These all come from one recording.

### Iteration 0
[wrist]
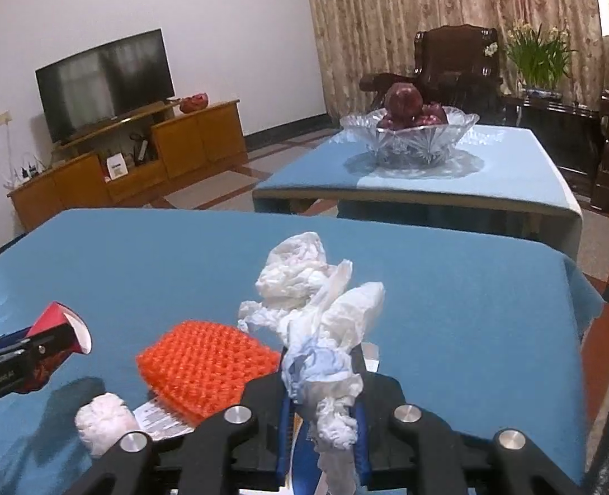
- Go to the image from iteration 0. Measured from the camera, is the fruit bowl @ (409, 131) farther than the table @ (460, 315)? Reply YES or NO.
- YES

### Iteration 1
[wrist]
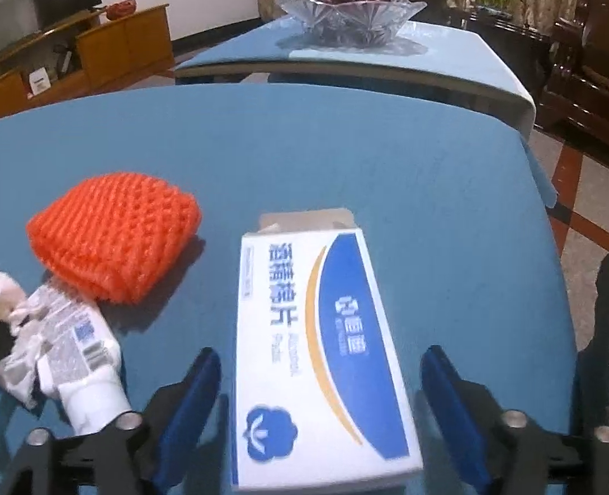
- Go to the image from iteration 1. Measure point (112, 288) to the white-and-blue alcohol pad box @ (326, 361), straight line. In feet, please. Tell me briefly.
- Roughly 0.4 ft.
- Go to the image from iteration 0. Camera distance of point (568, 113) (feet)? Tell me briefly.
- It's about 4.5 ft away.
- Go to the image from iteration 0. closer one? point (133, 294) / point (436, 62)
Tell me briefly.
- Point (133, 294) is closest.
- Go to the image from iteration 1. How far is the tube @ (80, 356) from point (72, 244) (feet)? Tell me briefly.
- About 0.2 ft apart.
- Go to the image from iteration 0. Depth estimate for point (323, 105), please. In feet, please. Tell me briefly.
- I'd estimate 12.7 ft.
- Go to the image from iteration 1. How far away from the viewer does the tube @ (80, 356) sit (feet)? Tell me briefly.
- Around 0.4 ft.
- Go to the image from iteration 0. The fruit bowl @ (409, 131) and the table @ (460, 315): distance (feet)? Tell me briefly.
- About 1.2 ft apart.
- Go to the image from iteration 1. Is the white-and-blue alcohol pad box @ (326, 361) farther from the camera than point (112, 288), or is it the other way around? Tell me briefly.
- It would be point (112, 288).
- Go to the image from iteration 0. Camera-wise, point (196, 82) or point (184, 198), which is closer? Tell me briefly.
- The nearer one is point (184, 198).
